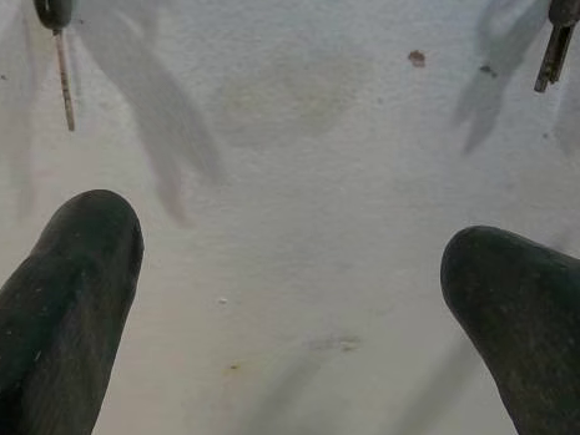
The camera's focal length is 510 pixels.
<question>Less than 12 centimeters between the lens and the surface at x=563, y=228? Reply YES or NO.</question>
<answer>NO</answer>
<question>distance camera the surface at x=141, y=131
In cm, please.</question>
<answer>25.6</answer>
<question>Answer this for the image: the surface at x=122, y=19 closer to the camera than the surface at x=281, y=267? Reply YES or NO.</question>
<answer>YES</answer>
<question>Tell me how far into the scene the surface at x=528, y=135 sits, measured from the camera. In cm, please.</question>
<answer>25.9</answer>
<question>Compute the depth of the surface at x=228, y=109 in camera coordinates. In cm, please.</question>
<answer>25.1</answer>
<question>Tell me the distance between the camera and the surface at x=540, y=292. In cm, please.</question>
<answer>7.8</answer>
